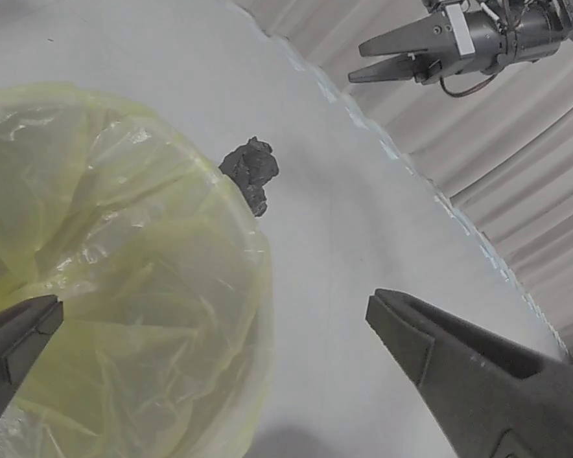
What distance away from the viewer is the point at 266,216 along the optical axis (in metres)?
0.670

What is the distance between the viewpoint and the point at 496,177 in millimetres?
1514

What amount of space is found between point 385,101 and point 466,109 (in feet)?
1.217

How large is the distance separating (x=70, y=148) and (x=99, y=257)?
0.105 m

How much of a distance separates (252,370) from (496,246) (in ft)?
6.546

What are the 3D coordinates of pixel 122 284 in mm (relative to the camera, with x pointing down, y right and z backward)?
(50, -129, -255)

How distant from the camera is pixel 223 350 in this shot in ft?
0.692

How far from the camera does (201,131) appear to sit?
640 mm

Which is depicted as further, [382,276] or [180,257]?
[382,276]

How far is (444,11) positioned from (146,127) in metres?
0.263

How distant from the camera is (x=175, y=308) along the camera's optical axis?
238 mm

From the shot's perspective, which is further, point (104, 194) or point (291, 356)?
point (291, 356)

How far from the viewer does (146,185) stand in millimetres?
225

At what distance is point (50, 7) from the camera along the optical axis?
45.5cm

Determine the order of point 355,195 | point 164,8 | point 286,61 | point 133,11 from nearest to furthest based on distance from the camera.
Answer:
point 133,11, point 164,8, point 355,195, point 286,61

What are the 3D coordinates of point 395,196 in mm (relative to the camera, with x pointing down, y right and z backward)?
(-106, 399, -1237)

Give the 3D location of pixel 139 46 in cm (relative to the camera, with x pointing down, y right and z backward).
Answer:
(-38.9, -31.3, -60.4)

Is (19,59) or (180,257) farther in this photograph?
(19,59)

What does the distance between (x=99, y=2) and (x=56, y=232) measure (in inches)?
26.35

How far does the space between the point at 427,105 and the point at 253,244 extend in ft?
4.539

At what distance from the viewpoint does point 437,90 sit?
130.2 centimetres

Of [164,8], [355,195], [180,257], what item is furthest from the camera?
[355,195]

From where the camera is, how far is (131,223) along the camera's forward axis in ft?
0.780
